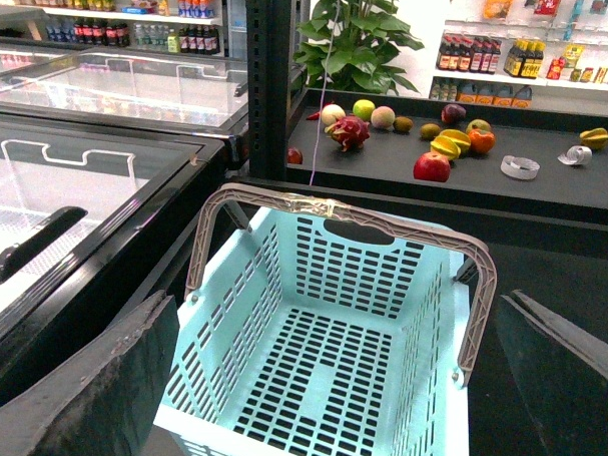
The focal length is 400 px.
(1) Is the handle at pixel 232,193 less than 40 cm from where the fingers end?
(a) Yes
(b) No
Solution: a
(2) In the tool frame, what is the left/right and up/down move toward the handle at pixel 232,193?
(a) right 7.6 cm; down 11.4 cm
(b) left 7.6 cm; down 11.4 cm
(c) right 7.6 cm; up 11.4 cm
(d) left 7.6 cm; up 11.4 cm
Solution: b
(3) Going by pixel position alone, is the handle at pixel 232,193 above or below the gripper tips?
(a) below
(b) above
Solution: b
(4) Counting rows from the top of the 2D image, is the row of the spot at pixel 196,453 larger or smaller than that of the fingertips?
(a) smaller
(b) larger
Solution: b
